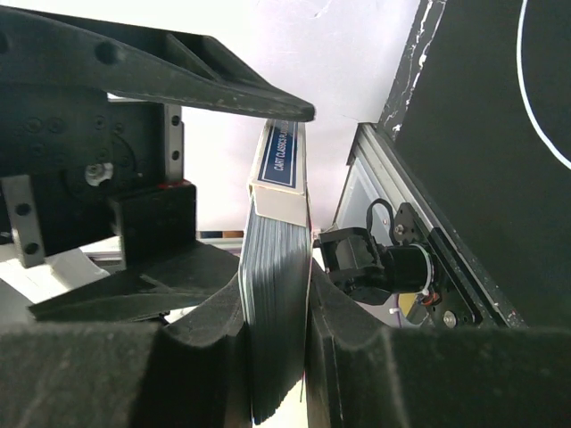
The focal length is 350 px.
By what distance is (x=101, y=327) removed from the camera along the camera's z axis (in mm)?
34

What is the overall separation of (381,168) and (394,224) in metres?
0.106

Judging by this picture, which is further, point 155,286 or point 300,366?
point 155,286

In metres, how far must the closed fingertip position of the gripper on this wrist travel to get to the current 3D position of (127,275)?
0.091

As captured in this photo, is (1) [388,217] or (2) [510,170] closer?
(2) [510,170]

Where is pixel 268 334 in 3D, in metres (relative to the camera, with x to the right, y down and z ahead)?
(-0.004, 0.028, 0.084)

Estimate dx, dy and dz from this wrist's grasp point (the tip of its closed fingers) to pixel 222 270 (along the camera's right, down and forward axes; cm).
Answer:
(-3.4, 1.0, 4.8)

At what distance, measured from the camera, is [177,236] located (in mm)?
217

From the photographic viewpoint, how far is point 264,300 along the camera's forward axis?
3.15 inches

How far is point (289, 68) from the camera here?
21.99 inches

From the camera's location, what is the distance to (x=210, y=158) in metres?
0.653

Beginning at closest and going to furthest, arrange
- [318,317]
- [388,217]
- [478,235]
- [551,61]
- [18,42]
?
[318,317]
[18,42]
[551,61]
[478,235]
[388,217]

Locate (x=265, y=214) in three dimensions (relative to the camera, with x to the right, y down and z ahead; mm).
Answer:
(-5, -1, 93)

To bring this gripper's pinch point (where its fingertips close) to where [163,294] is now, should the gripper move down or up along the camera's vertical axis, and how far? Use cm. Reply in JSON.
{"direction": "down", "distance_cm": 1.9}

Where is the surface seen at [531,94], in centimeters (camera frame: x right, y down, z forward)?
(21.6, -10.9, 30.5)

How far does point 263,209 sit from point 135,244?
0.421ft

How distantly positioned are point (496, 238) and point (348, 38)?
37.3 centimetres

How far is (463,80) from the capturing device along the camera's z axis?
0.388m

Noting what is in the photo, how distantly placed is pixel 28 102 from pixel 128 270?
3.66 inches

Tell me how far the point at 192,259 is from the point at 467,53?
1.218 ft

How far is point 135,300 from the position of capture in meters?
0.172

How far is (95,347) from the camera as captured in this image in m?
0.032

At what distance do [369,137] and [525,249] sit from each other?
36.8 centimetres

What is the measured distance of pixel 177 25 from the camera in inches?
19.44

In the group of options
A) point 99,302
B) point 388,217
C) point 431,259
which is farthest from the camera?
point 388,217

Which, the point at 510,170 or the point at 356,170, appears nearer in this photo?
the point at 510,170

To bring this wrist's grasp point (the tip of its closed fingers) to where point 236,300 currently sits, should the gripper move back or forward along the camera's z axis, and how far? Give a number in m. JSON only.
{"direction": "back", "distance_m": 0.055}
